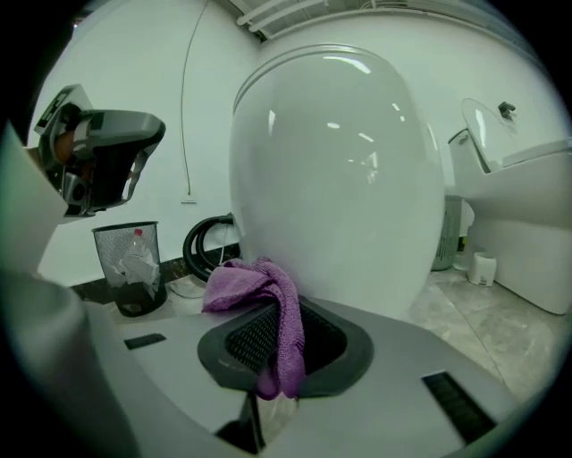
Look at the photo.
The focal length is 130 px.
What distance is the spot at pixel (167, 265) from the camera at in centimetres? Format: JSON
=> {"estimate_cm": 46.6}
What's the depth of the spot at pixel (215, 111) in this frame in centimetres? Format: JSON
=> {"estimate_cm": 65.8}
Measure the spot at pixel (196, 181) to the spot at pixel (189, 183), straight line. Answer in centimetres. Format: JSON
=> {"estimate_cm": 3.9}
